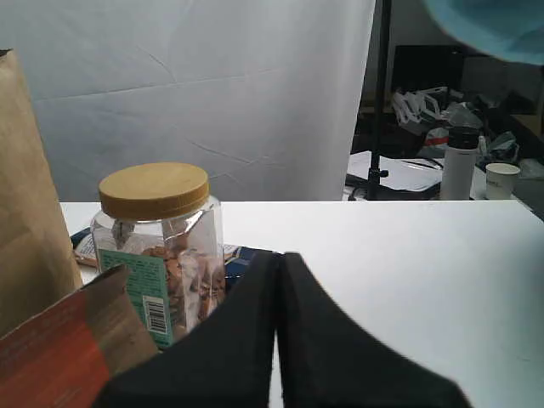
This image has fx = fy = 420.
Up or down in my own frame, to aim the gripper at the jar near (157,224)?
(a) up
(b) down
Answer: b
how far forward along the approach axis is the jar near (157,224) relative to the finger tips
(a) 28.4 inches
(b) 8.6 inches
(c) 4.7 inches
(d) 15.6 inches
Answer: b
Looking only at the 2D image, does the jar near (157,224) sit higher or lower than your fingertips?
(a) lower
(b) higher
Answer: b
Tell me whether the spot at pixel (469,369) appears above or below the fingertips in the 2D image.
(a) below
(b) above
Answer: a
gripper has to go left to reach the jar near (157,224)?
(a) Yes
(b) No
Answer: a
